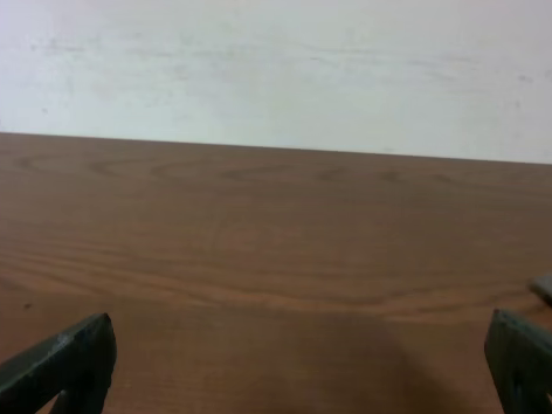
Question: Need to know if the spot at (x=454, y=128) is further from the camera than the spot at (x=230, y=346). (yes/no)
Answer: Yes

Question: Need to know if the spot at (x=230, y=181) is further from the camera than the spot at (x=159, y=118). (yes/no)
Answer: No

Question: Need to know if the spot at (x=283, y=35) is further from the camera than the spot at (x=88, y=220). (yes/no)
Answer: Yes

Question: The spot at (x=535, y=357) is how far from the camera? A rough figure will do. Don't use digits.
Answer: Seven centimetres

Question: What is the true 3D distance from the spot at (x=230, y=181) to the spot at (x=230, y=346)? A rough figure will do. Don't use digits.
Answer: Twenty-seven centimetres

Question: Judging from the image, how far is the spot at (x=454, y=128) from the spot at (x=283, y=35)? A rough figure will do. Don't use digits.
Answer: Twenty-nine centimetres

